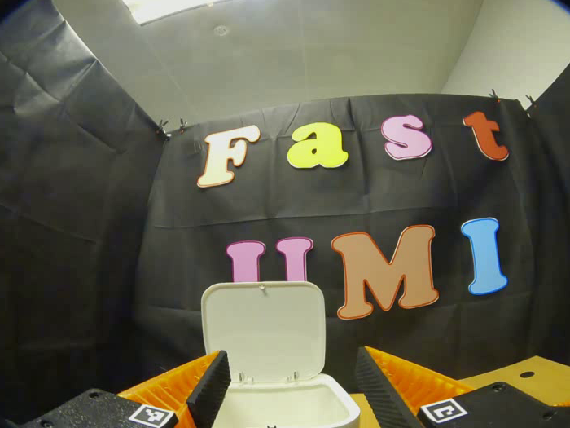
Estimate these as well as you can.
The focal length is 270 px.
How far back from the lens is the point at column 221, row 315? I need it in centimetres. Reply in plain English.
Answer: The point at column 221, row 315 is at a depth of 33.8 centimetres.
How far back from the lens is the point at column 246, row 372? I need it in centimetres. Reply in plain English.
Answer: The point at column 246, row 372 is at a depth of 32.3 centimetres.
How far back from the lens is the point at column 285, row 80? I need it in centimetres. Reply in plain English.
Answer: The point at column 285, row 80 is at a depth of 186.2 centimetres.
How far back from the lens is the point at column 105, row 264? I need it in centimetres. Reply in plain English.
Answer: The point at column 105, row 264 is at a depth of 68.7 centimetres.
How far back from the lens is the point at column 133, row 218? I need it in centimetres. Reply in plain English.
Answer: The point at column 133, row 218 is at a depth of 87.6 centimetres.
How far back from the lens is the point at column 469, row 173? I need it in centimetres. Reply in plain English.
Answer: The point at column 469, row 173 is at a depth of 71.2 centimetres.
